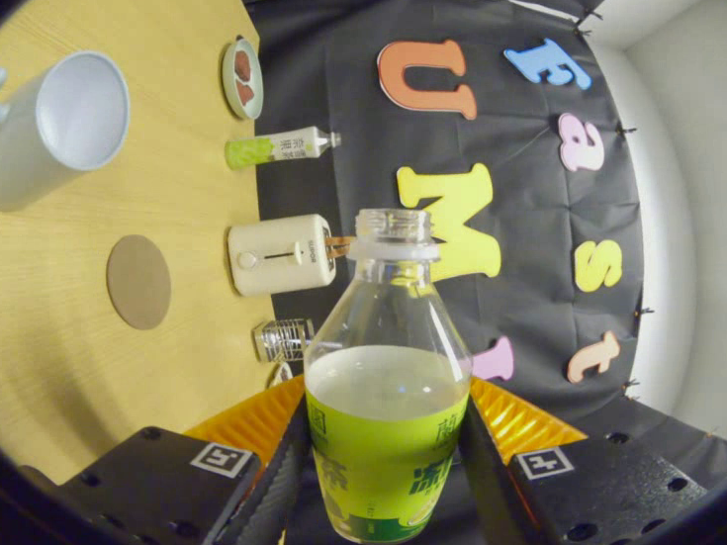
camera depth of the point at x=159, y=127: 325 mm
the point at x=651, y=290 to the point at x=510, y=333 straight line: 776 mm
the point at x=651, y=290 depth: 927 mm
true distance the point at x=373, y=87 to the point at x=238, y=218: 533 mm
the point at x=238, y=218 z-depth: 603 mm
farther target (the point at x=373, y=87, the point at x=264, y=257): The point at x=373, y=87
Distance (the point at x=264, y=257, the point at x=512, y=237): 674 mm
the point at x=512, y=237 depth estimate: 830 mm
